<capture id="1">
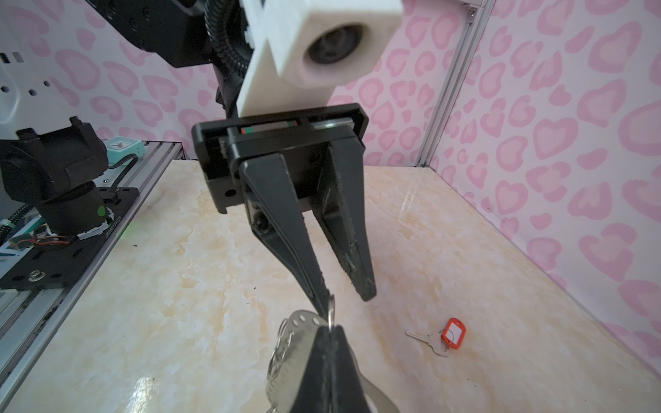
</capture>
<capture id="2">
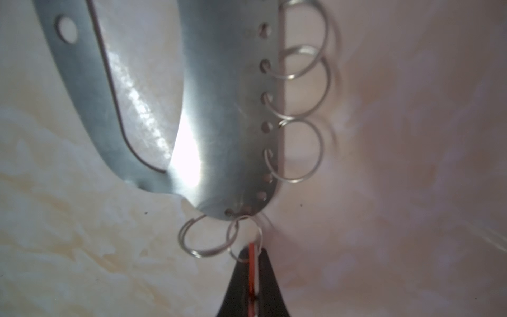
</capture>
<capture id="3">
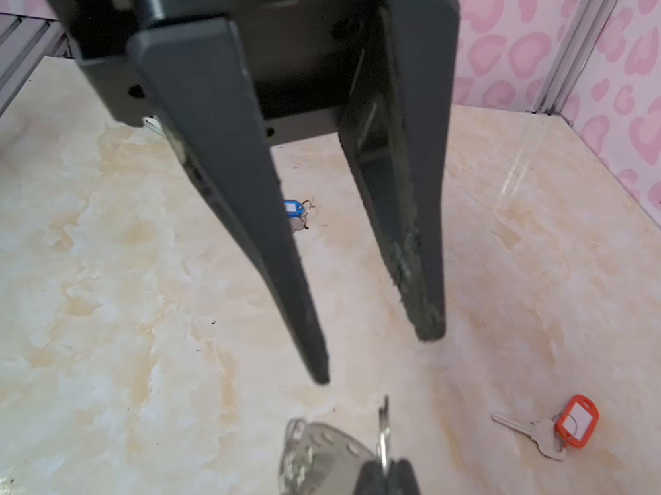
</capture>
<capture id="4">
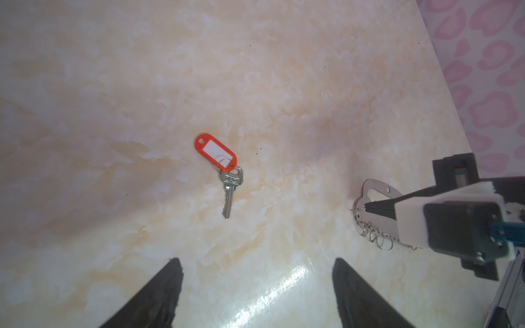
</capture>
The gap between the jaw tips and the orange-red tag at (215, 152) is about 124 millimetres.
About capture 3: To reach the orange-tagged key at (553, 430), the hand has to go right.
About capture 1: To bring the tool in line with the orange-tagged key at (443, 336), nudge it right.
